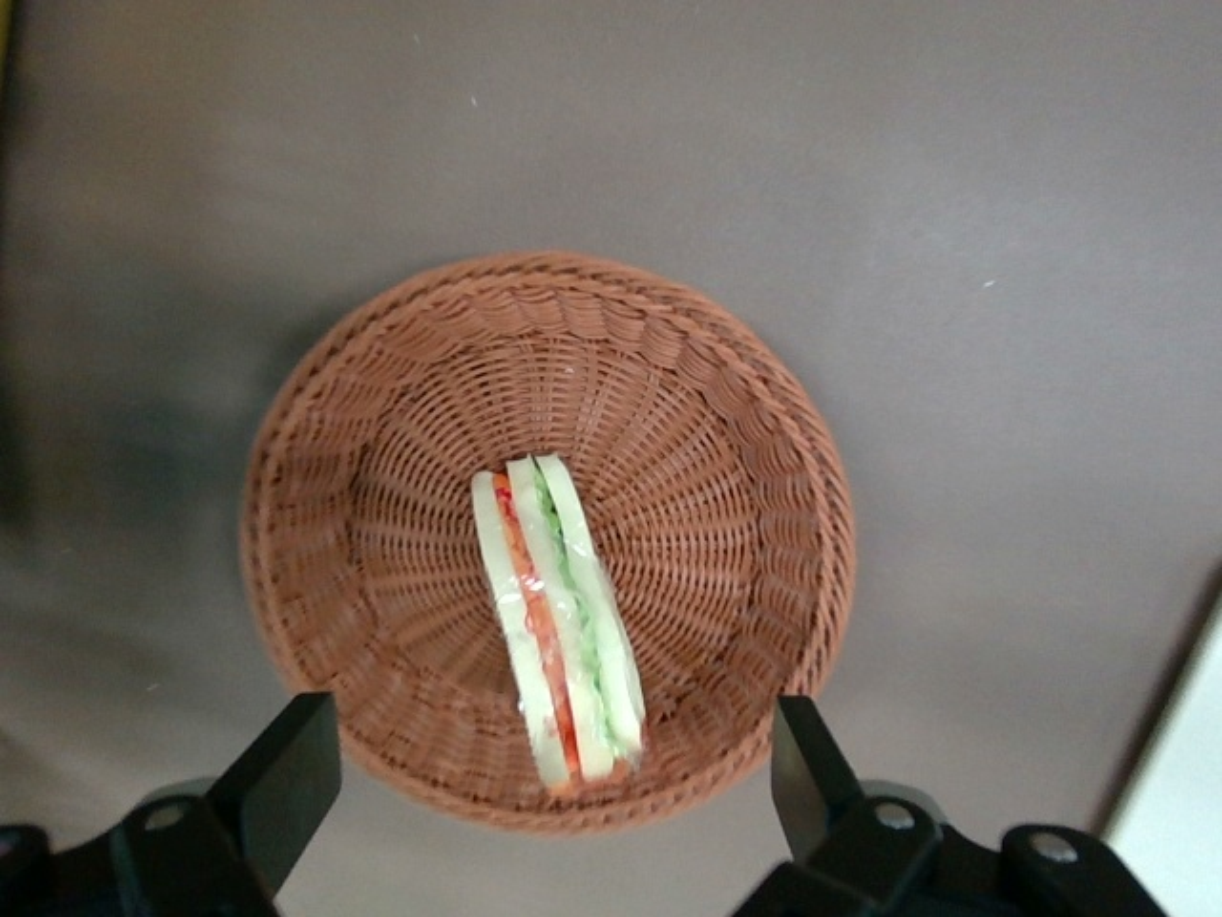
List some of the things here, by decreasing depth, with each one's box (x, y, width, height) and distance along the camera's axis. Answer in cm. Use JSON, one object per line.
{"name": "brown wicker basket", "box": [242, 252, 611, 581], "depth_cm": 37.9}
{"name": "wrapped sandwich", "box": [472, 455, 173, 340], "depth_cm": 30.4}

